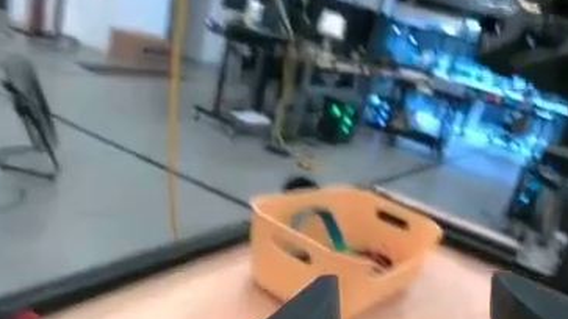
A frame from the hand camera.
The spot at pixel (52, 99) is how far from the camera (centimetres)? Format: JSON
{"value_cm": 443.4}

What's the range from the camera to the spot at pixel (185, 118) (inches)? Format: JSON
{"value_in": 193.1}

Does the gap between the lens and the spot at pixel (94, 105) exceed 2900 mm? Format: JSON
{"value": true}

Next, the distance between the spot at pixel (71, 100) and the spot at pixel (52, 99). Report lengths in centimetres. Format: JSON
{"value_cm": 14.6}

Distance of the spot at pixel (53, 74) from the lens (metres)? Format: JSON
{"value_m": 5.350}

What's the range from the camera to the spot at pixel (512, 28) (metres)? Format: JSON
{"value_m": 0.451}

